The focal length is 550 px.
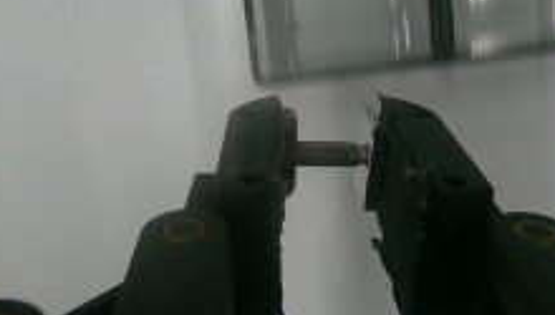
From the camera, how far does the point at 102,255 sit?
201 mm

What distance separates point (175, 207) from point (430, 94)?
10.0 centimetres

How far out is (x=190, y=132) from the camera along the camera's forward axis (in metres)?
0.193

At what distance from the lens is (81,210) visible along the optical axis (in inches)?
7.78

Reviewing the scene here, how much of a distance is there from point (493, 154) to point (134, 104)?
13.0 cm

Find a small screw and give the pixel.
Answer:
(329, 152)

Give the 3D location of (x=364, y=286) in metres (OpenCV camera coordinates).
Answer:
(0.032, 0.048, 0.209)

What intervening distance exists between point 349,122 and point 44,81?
107 millimetres

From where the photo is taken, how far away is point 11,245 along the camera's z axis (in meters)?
0.199

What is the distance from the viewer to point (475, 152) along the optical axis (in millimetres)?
200

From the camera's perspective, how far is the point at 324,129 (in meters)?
0.195

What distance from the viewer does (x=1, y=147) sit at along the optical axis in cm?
19.2

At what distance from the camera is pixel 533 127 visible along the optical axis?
0.652 feet

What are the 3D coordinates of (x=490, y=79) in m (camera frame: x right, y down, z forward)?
(0.076, -0.028, 0.194)
